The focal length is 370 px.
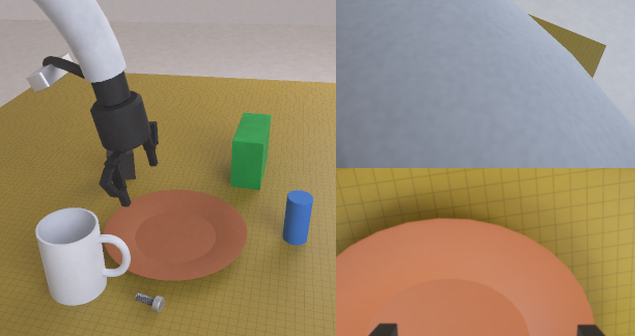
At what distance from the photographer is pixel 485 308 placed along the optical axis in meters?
0.253

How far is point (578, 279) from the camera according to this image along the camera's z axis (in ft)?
0.843

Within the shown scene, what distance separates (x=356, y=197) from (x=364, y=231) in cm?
2.2

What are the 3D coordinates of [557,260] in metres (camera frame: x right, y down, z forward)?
(0.046, 0.006, 0.232)

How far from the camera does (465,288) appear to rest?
0.246 m

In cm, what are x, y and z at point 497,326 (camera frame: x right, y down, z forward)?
(0.9, 5.3, 26.0)

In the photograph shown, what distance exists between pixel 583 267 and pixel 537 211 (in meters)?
0.053

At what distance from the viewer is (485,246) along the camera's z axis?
22.6 centimetres

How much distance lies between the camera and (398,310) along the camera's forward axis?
0.247 m

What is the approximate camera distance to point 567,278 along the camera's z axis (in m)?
0.238

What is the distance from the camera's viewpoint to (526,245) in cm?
22.6

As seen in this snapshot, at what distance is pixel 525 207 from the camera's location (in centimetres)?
23.3

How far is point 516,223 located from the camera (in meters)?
0.237

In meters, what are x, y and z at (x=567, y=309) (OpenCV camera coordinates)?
(0.056, 0.039, 0.249)
